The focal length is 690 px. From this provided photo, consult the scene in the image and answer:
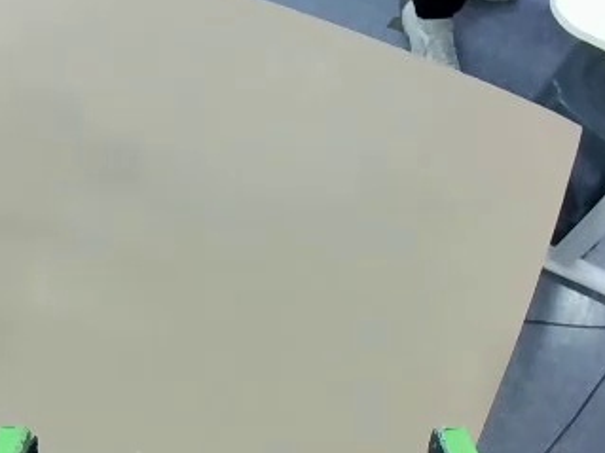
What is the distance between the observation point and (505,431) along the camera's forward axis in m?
1.441

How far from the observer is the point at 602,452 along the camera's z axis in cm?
142.1

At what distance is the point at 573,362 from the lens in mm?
1497

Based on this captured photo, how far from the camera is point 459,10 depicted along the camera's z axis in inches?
66.13

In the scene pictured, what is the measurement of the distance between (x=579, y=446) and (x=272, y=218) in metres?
1.123

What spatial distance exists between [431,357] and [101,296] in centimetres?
31.8

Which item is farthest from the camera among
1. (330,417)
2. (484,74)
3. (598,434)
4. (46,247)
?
(484,74)

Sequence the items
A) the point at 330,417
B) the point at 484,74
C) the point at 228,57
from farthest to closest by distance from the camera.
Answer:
the point at 484,74, the point at 228,57, the point at 330,417

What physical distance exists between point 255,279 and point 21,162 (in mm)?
284

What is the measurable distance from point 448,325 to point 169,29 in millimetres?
445

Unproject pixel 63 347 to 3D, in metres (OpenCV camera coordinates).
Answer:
(-0.226, 0.115, 0.619)

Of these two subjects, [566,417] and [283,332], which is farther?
[566,417]

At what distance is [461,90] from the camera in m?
0.733

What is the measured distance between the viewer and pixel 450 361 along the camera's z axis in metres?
0.623

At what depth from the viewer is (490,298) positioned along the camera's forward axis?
646mm

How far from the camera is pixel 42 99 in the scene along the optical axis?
719 millimetres

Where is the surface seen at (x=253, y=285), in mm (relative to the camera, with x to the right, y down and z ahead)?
(-46, 55, 646)

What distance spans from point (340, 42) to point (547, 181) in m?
0.272

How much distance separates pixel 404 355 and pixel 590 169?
92.2 centimetres

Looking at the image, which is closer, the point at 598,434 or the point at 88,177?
the point at 88,177

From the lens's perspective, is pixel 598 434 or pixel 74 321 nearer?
pixel 74 321

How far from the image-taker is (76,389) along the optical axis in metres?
0.605

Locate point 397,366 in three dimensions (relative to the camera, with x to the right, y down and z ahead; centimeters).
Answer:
(8.8, 12.8, 62.0)
